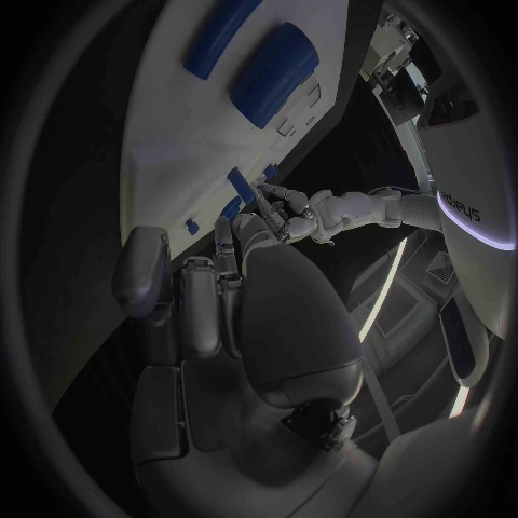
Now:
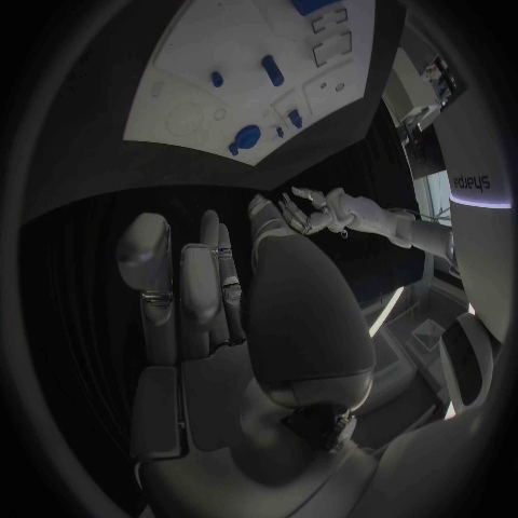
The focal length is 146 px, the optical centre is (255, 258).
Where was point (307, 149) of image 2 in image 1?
[285, 168]
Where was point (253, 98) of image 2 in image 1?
[224, 194]
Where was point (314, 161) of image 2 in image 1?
[295, 166]
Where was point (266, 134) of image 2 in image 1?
hidden
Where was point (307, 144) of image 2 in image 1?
[285, 166]
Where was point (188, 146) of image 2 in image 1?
[179, 255]
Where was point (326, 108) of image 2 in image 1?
[298, 139]
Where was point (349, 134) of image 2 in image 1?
[324, 131]
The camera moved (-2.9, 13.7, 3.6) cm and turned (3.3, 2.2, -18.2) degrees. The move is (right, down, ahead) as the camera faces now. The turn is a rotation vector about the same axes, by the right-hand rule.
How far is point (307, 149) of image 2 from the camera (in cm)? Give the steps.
Same point in image 1: (285, 168)
Lens distortion: too large to triangulate
Depth ≈ 46.7 cm
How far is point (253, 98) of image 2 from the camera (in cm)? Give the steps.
Same point in image 1: (224, 194)
Lens distortion: too large to triangulate
Depth ≈ 19.2 cm
